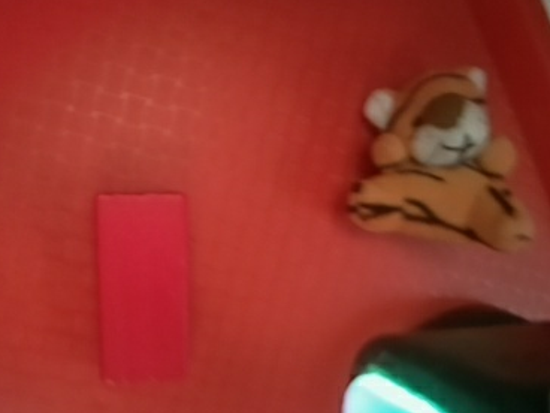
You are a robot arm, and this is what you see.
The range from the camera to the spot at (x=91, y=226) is 15 centimetres.
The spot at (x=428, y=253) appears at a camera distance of 19 centimetres.
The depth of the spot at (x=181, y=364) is 15 centimetres.
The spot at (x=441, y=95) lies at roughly 16 centimetres from the camera.
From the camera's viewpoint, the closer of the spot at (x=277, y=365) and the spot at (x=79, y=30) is the spot at (x=79, y=30).
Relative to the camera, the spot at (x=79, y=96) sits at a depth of 15 centimetres.
